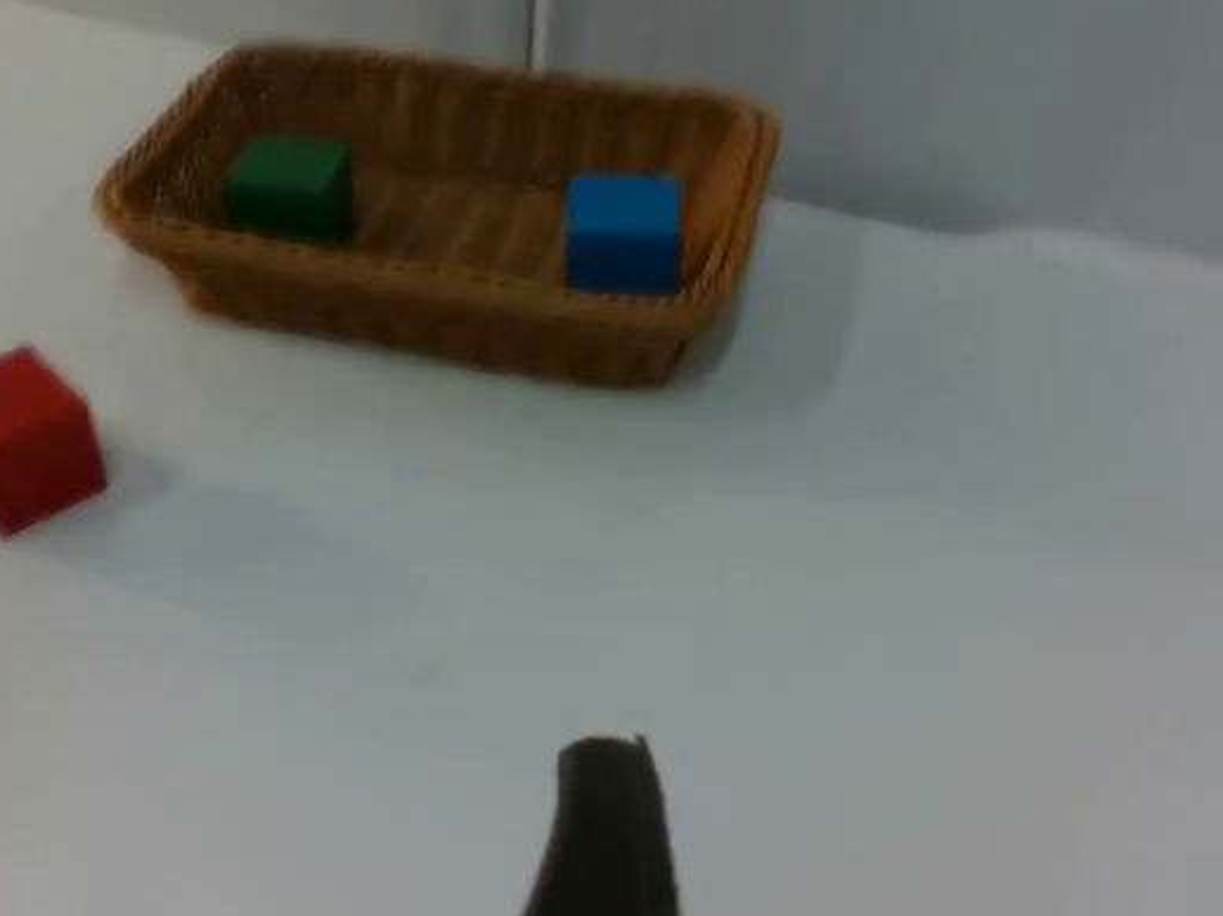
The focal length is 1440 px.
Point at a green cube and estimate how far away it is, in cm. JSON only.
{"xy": [285, 183], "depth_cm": 66.5}
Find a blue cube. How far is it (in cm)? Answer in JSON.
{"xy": [625, 218], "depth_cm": 63.5}
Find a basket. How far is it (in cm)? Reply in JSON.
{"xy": [469, 152], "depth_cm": 75.7}
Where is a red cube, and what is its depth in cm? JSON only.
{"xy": [17, 441], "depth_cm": 55.6}
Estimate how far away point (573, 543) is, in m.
0.574
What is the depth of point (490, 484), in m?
0.600
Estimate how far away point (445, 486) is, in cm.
59.9
